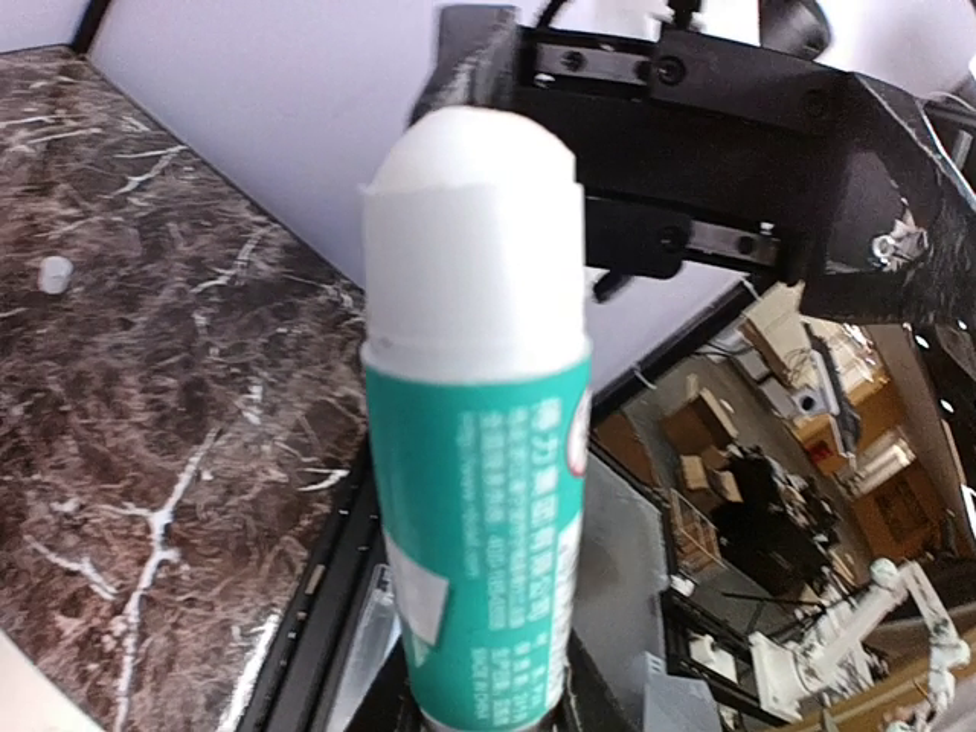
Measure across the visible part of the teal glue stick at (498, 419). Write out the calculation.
Physical size ≈ 2.1 cm
Opposite edges: (371, 419), (587, 419)
Size in the image = 587 − 371 = 216 px
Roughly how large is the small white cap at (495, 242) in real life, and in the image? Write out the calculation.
Physical size ≈ 2.0 cm
Opposite edges: (365, 244), (583, 241)
Size in the image = √((583 − 365)² + (244 − 241)²) = 218 px
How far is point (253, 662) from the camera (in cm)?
29.5
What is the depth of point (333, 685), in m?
0.32
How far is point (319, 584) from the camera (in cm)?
37.3
